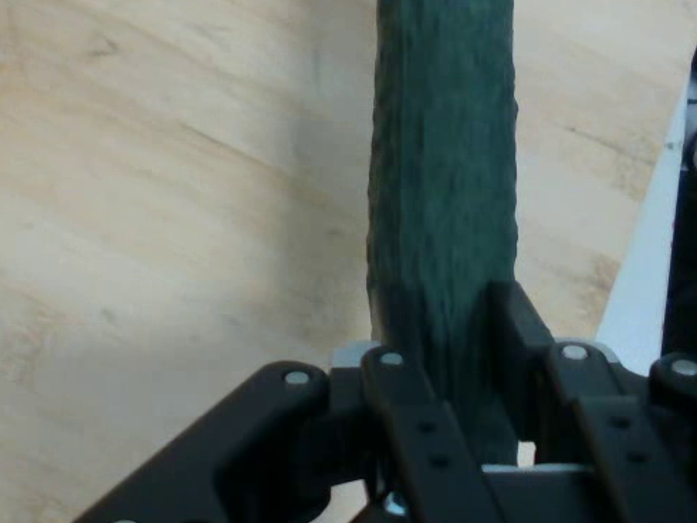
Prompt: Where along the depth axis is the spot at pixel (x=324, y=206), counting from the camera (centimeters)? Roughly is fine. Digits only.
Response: 29

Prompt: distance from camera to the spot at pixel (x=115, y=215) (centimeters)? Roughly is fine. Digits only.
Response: 27

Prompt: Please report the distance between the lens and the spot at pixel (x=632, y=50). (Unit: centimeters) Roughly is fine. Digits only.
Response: 33

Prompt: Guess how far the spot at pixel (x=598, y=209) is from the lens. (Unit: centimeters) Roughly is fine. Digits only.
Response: 31

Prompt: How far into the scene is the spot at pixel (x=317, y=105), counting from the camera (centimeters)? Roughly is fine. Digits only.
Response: 29

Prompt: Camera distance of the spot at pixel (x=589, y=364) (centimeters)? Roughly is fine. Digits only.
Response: 15

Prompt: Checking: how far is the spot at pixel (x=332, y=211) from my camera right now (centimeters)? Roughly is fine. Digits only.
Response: 29

